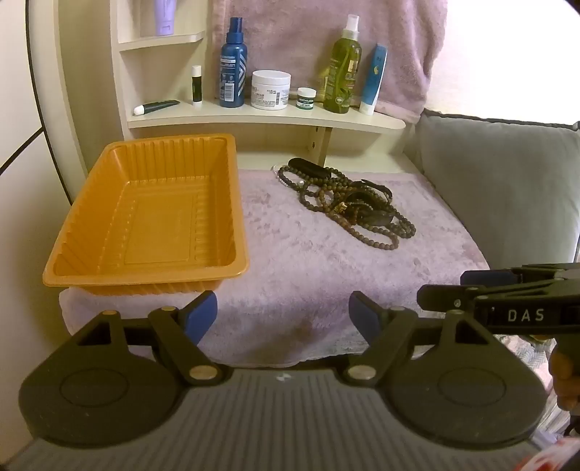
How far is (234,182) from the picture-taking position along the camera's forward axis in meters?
0.317

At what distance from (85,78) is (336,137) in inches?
21.15

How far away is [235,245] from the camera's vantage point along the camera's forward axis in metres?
0.247

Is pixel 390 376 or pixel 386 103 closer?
pixel 390 376

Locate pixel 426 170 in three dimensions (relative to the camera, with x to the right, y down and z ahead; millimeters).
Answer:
(306, -125, 509)

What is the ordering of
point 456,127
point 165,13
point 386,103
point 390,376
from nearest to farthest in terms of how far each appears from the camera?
point 390,376 < point 165,13 < point 456,127 < point 386,103

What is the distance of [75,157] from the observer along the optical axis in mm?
429

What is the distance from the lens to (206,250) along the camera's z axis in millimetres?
322

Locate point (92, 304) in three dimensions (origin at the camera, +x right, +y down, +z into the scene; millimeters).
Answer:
(-221, 89, 250)

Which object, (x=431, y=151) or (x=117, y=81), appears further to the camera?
(x=431, y=151)

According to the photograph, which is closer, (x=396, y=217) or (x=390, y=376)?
(x=390, y=376)

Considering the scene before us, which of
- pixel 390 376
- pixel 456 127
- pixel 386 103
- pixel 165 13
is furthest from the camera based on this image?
pixel 386 103

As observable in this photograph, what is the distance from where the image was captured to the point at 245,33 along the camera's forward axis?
35.5cm

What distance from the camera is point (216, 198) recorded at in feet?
1.249

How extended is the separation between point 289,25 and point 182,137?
0.259 meters

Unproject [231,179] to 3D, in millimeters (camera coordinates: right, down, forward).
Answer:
(-63, -61, 322)

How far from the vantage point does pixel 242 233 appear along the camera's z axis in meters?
0.261

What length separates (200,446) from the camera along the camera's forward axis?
0.036 meters

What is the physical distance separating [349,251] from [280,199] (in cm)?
13.0

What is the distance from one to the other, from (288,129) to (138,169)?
0.974 ft

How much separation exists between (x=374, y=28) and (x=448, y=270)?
1.406 ft

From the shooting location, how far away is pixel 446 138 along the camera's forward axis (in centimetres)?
43.9

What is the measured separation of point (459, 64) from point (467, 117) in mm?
177
